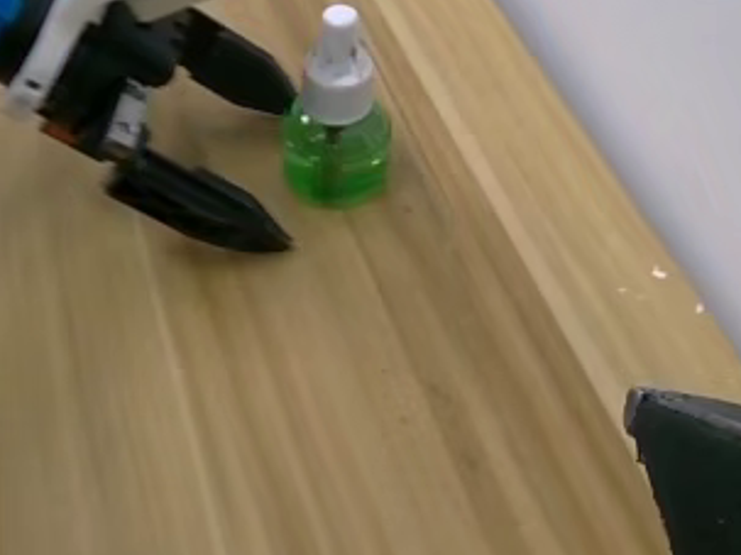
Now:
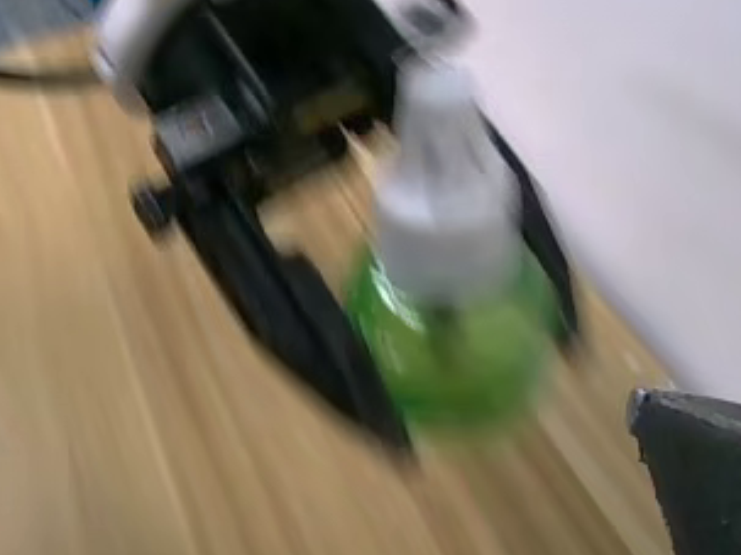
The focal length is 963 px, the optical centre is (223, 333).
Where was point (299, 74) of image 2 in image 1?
moved
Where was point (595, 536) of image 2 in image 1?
[614, 442]
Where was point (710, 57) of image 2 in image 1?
out of view
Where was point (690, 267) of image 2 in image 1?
out of view
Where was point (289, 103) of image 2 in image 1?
moved
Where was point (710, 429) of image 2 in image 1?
on the gripper
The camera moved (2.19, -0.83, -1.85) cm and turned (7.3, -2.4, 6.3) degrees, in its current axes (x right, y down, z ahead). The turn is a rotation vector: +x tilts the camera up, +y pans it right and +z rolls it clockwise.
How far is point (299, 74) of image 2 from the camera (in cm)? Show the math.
Match in image 1: it moved, so can't triangulate
Depth by eye ≈ 19.8 cm
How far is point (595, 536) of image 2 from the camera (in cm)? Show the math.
Match in image 1: (614, 442)
Lens distortion: small
With the camera's turn undone = (614, 442) rotated by (-7.3, 2.4, -6.3) degrees = (687, 524)
Shift in x = 687 - 595 = 92 px
Pixels from centre = 687 - 223 = 464 px
Depth = (focal length * move right - pixels from centre * move ahead) / shift = (963 * 2.19 - 464 * (-1.85)) / 92 = (2108.97 - (-858.4)) / 92 = 2967.37 / 92 = 32.3 cm
